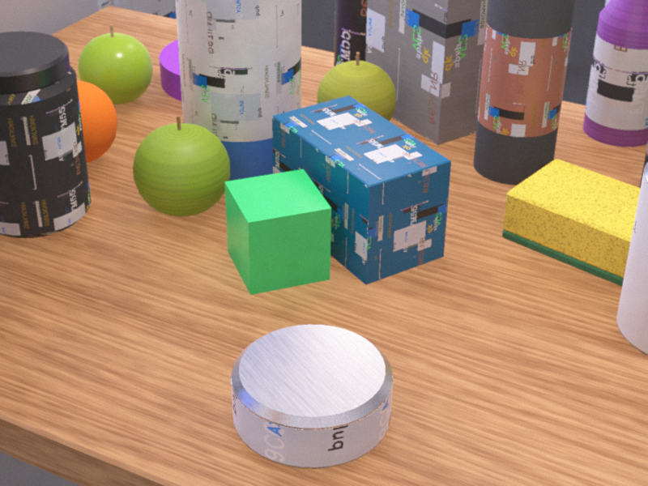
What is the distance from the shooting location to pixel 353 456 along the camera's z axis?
1.862 feet

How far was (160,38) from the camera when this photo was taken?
3.482 ft

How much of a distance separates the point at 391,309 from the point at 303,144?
126mm

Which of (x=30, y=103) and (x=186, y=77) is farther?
(x=186, y=77)

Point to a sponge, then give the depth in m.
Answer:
(574,218), 0.715 m

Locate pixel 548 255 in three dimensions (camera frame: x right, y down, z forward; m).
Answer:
(0.150, 0.008, 0.741)

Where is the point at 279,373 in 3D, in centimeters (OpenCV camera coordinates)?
(-2.3, 6.8, 58.0)

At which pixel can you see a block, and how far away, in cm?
[278,231], 68.3 cm

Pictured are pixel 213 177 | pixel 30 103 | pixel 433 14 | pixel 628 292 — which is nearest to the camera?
pixel 628 292

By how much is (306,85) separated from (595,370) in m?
0.430

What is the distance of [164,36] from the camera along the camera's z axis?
1065 millimetres

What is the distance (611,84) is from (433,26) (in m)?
0.146

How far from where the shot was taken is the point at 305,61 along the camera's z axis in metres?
1.017

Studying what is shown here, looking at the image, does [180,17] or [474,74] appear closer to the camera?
[180,17]

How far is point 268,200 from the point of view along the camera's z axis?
2.281ft

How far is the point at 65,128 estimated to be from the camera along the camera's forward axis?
72.6 cm

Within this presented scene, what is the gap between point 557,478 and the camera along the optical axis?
0.566 m

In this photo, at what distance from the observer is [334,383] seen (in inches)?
22.56

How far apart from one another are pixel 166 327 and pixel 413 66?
322 millimetres
